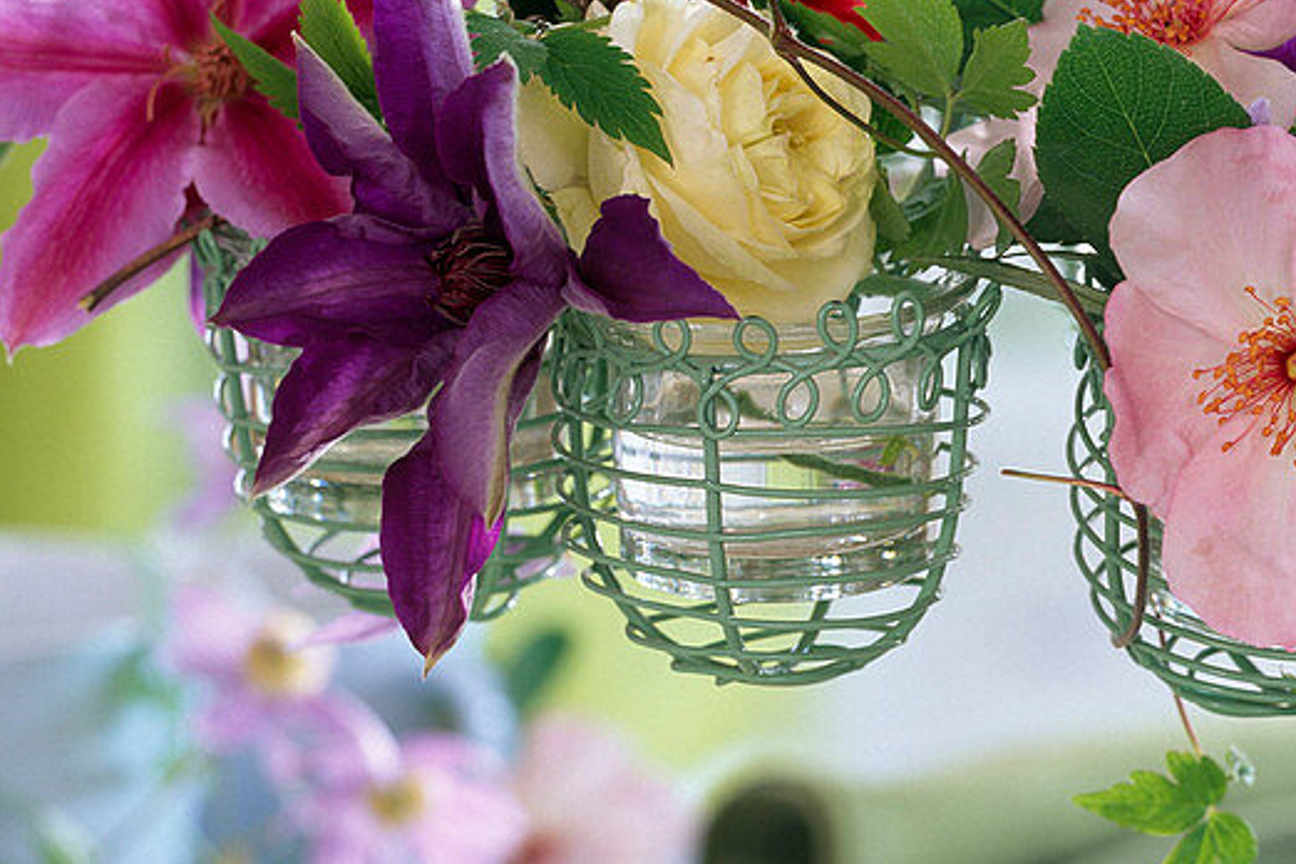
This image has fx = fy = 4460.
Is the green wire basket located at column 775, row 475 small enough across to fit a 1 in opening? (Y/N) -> N
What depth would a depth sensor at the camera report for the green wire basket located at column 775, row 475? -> 28.8 in
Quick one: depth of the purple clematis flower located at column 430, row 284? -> 28.2 in
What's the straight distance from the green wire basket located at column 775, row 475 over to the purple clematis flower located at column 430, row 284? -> 2.6 in
